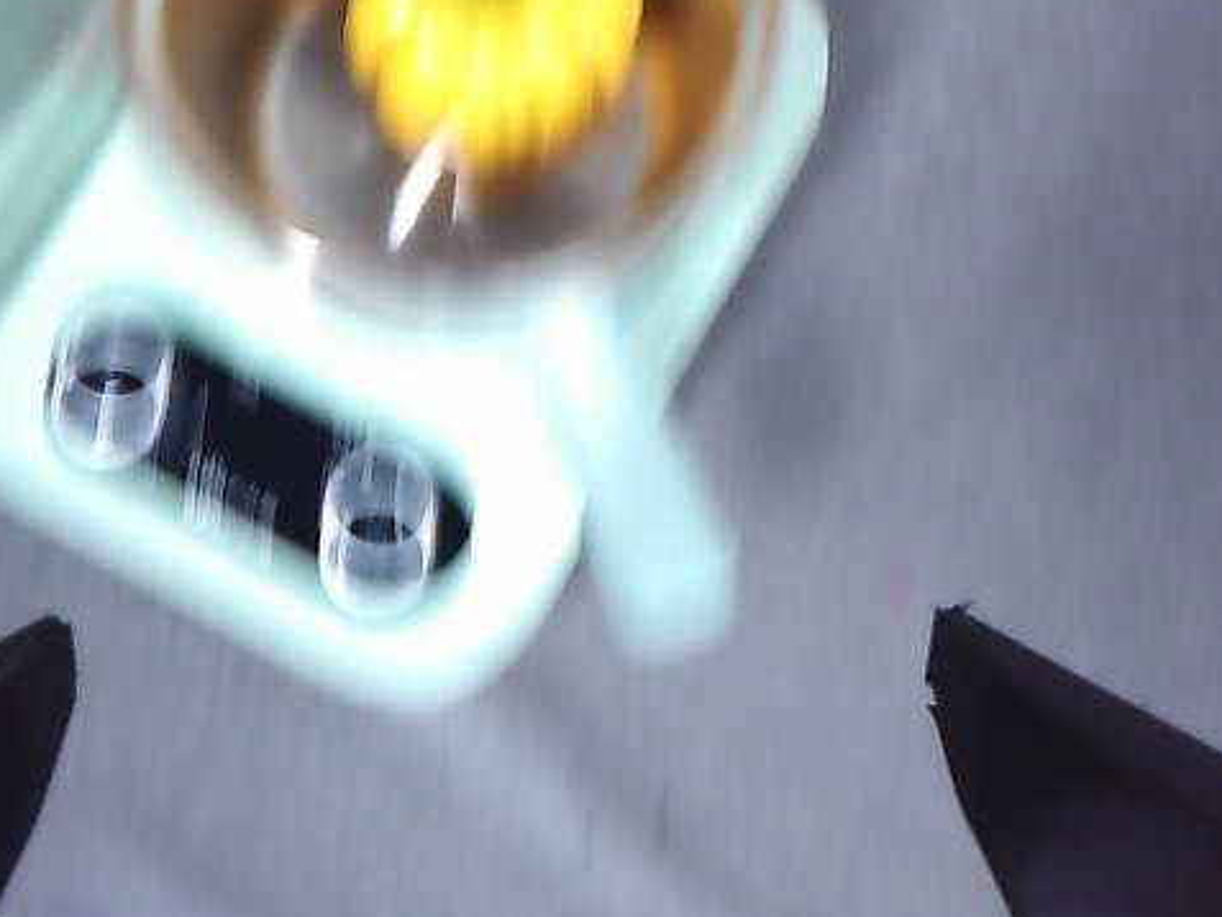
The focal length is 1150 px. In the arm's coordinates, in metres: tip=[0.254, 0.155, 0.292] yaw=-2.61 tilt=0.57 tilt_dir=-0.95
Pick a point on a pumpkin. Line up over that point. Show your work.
Pumpkin: pixel (498, 1)
Where the gripper would land: (537, 624)
Error right in the image ≈ -0.009 m
Error up in the image ≈ 0.158 m
Image right, in the arm's axes = (cos(yaw), sin(yaw)) = (cos(-2.61), sin(-2.61)) = (-0.862, -0.507)
Image up, in the arm's axes = (-sin(yaw), cos(yaw)) = (0.507, -0.862)
Move = error right · image right + error up · image up = -0.009 · (-0.862, -0.507) + 0.158 · (0.507, -0.862) = (0.088, -0.132) m
New position = tip + move = (0.254, 0.155) + (0.088, -0.132) = (0.342, 0.023) m
Distance to move = √(0.088² + (-0.132)²) = 0.159 m
Lined up already (within 0.02 m)? 0.159 ≥ 0.02, so no
